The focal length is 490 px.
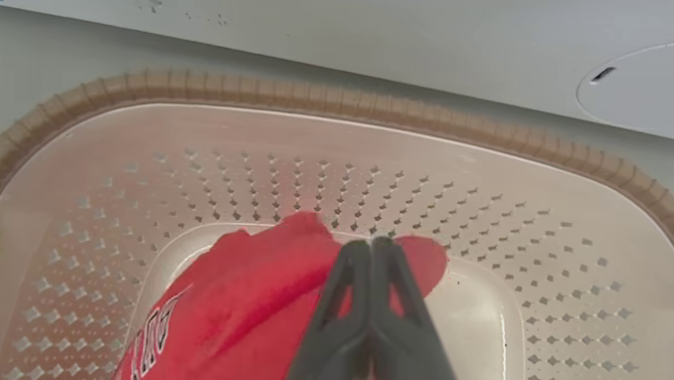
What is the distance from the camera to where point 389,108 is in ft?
0.688

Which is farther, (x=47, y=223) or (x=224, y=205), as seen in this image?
(x=224, y=205)

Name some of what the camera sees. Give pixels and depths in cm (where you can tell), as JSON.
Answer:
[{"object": "red garment", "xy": [216, 347]}, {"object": "laundry basket", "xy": [345, 103], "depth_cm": 21.1}]

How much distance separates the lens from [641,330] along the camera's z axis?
225 millimetres

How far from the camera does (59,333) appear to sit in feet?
0.720

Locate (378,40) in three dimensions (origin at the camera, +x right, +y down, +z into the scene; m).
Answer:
(0.025, -0.091, 0.307)

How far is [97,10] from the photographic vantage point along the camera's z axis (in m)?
0.342

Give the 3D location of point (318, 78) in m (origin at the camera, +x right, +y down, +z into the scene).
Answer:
(-0.013, -0.080, 0.361)

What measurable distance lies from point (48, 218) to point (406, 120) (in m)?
0.152

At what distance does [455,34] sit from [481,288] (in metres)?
0.171

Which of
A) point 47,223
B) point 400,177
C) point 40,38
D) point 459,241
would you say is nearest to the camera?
point 47,223

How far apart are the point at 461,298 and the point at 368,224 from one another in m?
0.092

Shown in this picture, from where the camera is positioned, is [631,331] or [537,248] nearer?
[631,331]

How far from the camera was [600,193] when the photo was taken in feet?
0.701

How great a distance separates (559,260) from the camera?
270 mm

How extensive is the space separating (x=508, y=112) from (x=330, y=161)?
0.177 metres

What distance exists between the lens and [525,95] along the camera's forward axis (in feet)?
1.083

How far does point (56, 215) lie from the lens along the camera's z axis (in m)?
0.210
